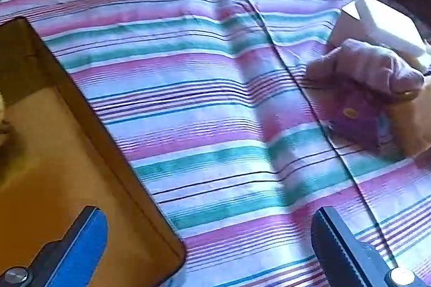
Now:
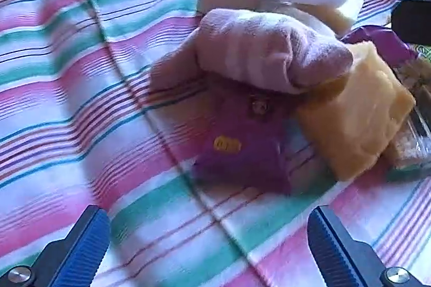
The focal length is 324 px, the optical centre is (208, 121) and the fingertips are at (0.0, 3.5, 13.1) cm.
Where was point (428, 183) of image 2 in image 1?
out of view
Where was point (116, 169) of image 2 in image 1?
[281, 115]
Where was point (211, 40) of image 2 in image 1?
[348, 55]
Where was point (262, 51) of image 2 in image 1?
[377, 66]
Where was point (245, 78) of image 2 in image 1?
[364, 80]
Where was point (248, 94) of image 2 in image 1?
[363, 90]
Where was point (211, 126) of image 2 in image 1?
[341, 104]
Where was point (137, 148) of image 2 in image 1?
[295, 106]
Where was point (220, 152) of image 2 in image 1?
[346, 117]
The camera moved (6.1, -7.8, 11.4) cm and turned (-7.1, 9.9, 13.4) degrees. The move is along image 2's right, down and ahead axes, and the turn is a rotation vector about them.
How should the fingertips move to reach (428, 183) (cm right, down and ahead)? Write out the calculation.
Match in image 1: out of view, so can't triangulate
Depth ≈ 20.0 cm
Right of the camera ≈ 16.6 cm
Down from the camera ≈ 4.7 cm
From the fingertips = (right, down, depth) − fingertips = (16.6, 4.7, 20.0) − (0.0, 3.5, 13.1) = (16.6, 1.2, 6.9) cm
Between the fingers? no
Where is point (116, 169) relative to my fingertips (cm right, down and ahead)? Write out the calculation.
Match in image 1: (281, 115)
Lens distortion: small
Corrected for the turn = (281, 115) rotated by (7.1, -9.9, -13.4) degrees = (217, 65)
Parallax in y = 65 − 169 = -104 px
Pixels from centre = 65 − 121 = -56 px
Depth = (focal length × move down − pixels from centre × move ahead) ÷ parallax = (324 × (-7.8) − (-56) × 11.4) ÷ (-104) = (-2527.2 − (-638.4)) ÷ (-104) = -1888.8 ÷ (-104) = 18.2 cm
Right of the camera ≈ -5.3 cm
Down from the camera ≈ 2.8 cm
From the fingertips = (right, down, depth) − fingertips = (-5.3, 2.8, 18.2) − (0.0, 3.5, 13.1) = (-5.3, -0.7, 5.1) cm
Between the fingers? no
